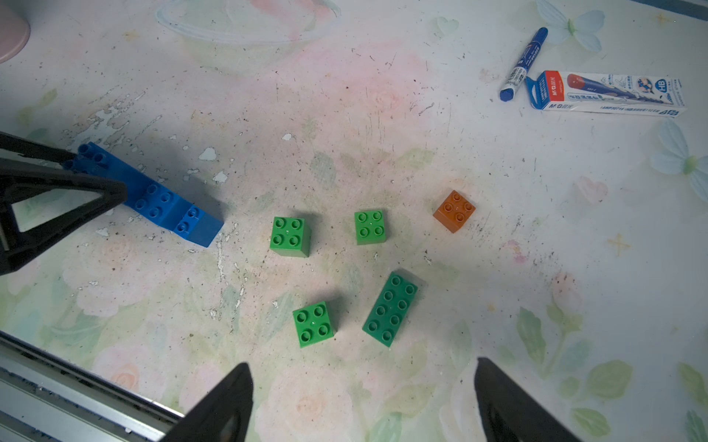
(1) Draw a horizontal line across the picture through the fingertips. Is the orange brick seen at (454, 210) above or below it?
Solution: above
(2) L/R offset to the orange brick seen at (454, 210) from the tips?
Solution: right: 10.6 centimeters
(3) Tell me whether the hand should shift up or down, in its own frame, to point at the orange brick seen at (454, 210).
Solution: down
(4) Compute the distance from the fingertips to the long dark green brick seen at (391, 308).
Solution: approximately 16.1 centimeters
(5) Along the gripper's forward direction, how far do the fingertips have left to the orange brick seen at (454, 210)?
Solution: approximately 19.4 centimeters
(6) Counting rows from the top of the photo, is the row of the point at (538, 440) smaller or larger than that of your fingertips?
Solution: larger
